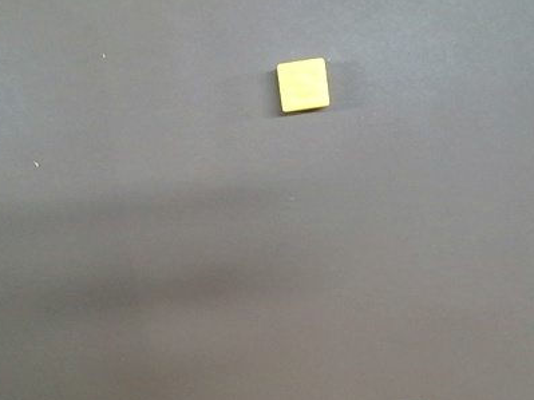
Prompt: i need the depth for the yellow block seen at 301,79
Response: Looks like 0.548m.

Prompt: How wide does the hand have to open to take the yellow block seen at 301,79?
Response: Just about 0.050m.

